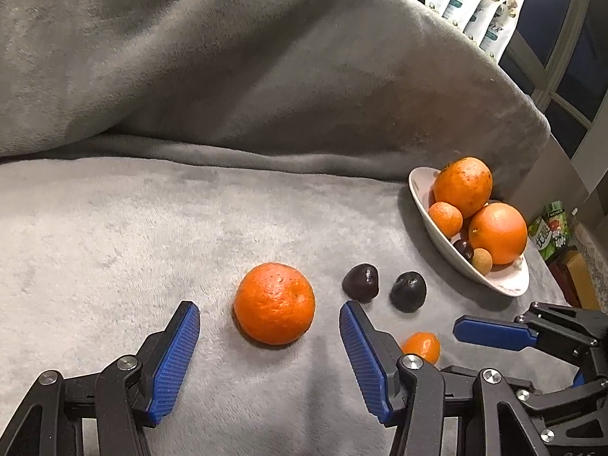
- Hey, how wide's the mandarin? In inches, please. Reply in plain English.
- From the image, the width of the mandarin is estimated at 1.5 inches.
- Which is the more faraway one, the mandarin or the blanket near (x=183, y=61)? Reply in plain English.
- Between the mandarin and the blanket, the one lying at greater depth is the blanket.
